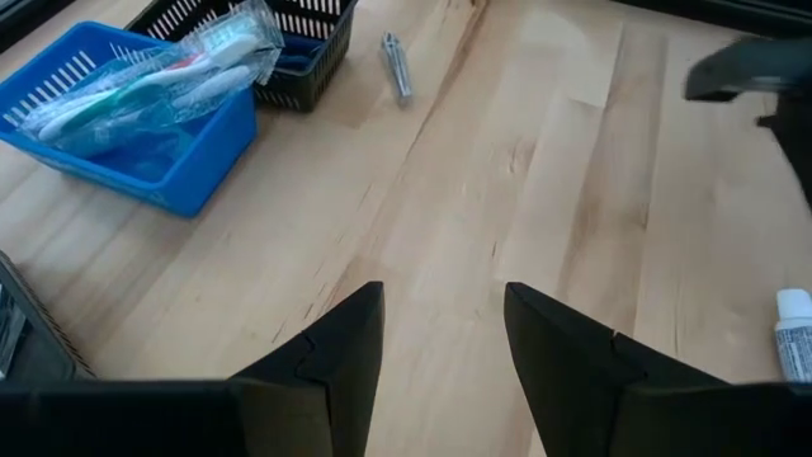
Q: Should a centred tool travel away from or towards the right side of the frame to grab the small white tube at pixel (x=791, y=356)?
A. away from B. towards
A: B
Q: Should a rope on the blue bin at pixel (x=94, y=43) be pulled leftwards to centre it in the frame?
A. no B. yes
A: A
